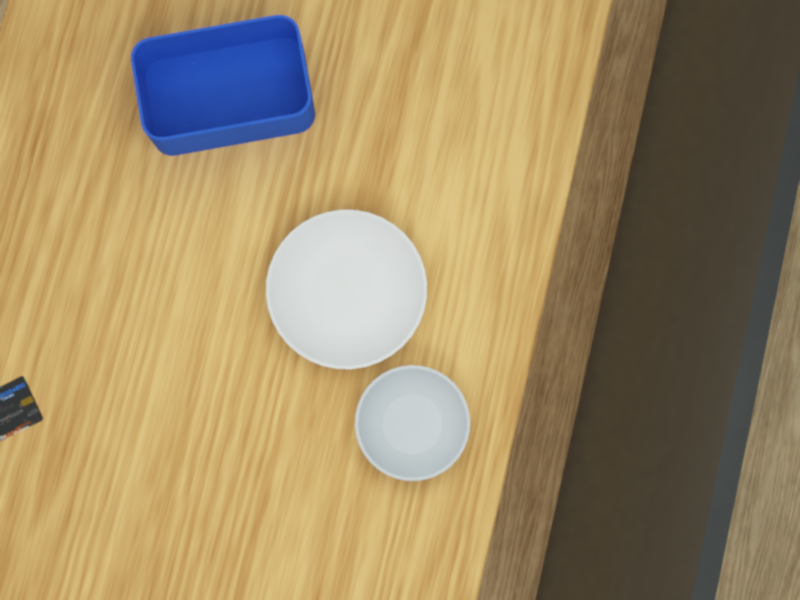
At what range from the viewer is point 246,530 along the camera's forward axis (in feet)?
4.58

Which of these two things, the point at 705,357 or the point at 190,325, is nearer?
the point at 705,357

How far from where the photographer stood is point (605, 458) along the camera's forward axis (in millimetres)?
1829

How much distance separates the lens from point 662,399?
58.87 inches

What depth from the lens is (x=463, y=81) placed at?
4.799 feet

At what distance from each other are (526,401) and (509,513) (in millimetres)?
197

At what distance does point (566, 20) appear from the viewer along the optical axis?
4.829 feet

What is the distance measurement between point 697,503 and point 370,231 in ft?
1.50

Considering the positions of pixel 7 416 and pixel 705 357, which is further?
pixel 7 416

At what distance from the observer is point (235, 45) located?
1464 millimetres

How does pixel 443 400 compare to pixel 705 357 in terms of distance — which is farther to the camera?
pixel 443 400

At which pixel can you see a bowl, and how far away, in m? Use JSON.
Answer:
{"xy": [412, 423], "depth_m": 1.406}

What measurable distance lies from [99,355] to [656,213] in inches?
33.87

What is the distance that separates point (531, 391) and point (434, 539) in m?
0.94

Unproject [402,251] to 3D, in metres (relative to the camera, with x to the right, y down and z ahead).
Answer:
(0.003, -0.052, 1.415)

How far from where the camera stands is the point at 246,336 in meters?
1.42

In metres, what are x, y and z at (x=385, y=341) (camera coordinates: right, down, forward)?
(-0.015, 0.044, 1.406)

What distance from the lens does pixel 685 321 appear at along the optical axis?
4.812 feet
